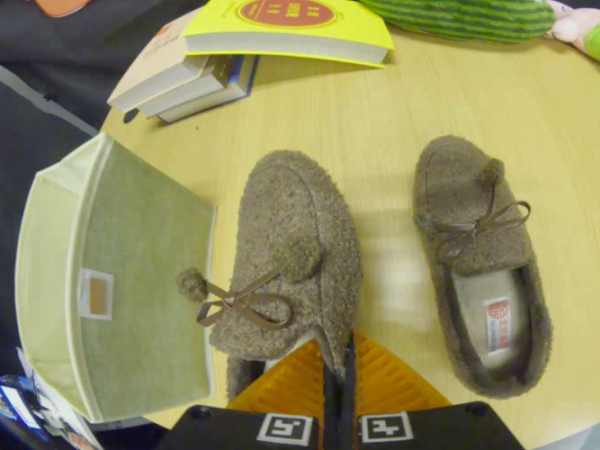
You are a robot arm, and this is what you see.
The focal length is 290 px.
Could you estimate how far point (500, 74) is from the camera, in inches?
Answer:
about 10.8 in
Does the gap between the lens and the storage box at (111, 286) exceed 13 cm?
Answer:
yes
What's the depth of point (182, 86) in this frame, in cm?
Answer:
about 34.9 cm
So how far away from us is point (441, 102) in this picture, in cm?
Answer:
about 29.2 cm
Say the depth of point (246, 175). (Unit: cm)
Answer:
about 35.4 cm
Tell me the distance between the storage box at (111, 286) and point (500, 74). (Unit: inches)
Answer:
about 19.8 in
